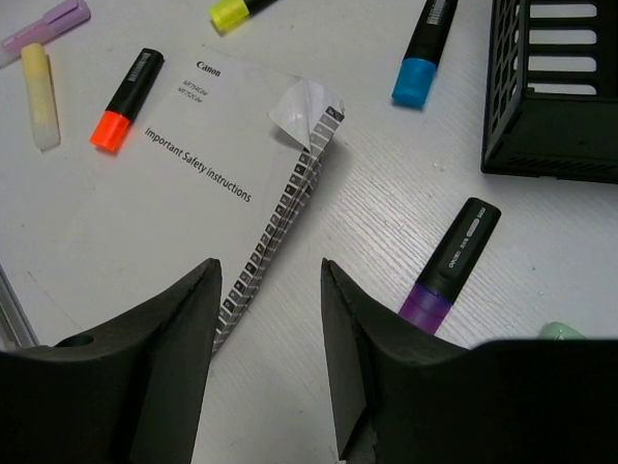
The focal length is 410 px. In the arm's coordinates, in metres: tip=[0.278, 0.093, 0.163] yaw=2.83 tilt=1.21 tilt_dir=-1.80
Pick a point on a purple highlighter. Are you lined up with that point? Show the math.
Purple highlighter: pixel (442, 280)
Where the gripper would land if lowered straight down: (322, 312)
Gap right in the image ≈ 0.082 m
Gap up in the image ≈ 0.018 m
Image right, in the arm's axes = (cos(yaw), sin(yaw)) = (cos(2.83), sin(2.83)) = (-0.952, 0.307)
Image up, in the arm's axes = (-sin(yaw), cos(yaw)) = (-0.307, -0.952)
Move = gap right * image right + gap up * image up = 0.082 * (-0.952, 0.307) + 0.018 * (-0.307, -0.952) = (-0.084, 0.008) m
Target = tip + move = (0.278, 0.093) + (-0.084, 0.008) = (0.194, 0.101) m
Length of the move = sqrt((-0.084)^2 + 0.008^2) = 0.084 m
Lined up (within 0.02 m)? 0.084 >= 0.02, so no
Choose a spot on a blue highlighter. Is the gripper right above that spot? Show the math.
Blue highlighter: pixel (418, 65)
Where the gripper would land if lowered straight down: (322, 312)
Gap right in the image ≈ 0.081 m
Gap up in the image ≈ 0.183 m
Image right, in the arm's axes = (cos(yaw), sin(yaw)) = (cos(2.83), sin(2.83)) = (-0.952, 0.307)
Image up, in the arm's axes = (-sin(yaw), cos(yaw)) = (-0.307, -0.952)
Move = gap right * image right + gap up * image up = 0.081 * (-0.952, 0.307) + 0.183 * (-0.307, -0.952) = (-0.133, -0.149) m
Target = tip + move = (0.278, 0.093) + (-0.133, -0.149) = (0.145, -0.056) m
Length of the move = sqrt((-0.133)^2 + (-0.149)^2) = 0.200 m
Lined up (within 0.02 m)? 0.200 >= 0.02, so no
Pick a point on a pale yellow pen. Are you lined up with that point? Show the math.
Pale yellow pen: pixel (34, 58)
Where the gripper would land if lowered straight down: (322, 312)
Gap right in the image ≈ -0.286 m
Gap up in the image ≈ 0.253 m
Image right, in the arm's axes = (cos(yaw), sin(yaw)) = (cos(2.83), sin(2.83)) = (-0.952, 0.307)
Image up, in the arm's axes = (-sin(yaw), cos(yaw)) = (-0.307, -0.952)
Move = gap right * image right + gap up * image up = -0.286 * (-0.952, 0.307) + 0.253 * (-0.307, -0.952) = (0.195, -0.329) m
Target = tip + move = (0.278, 0.093) + (0.195, -0.329) = (0.473, -0.236) m
Length of the move = sqrt(0.195^2 + (-0.329)^2) = 0.382 m
Lined up (within 0.02 m)? 0.382 >= 0.02, so no
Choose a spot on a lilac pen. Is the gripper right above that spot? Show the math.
Lilac pen: pixel (69, 13)
Where the gripper would land if lowered straight down: (322, 312)
Gap right in the image ≈ -0.257 m
Gap up in the image ≈ 0.306 m
Image right, in the arm's axes = (cos(yaw), sin(yaw)) = (cos(2.83), sin(2.83)) = (-0.952, 0.307)
Image up, in the arm's axes = (-sin(yaw), cos(yaw)) = (-0.307, -0.952)
Move = gap right * image right + gap up * image up = -0.257 * (-0.952, 0.307) + 0.306 * (-0.307, -0.952) = (0.151, -0.370) m
Target = tip + move = (0.278, 0.093) + (0.151, -0.370) = (0.429, -0.277) m
Length of the move = sqrt(0.151^2 + (-0.370)^2) = 0.400 m
Lined up (within 0.02 m)? 0.400 >= 0.02, so no
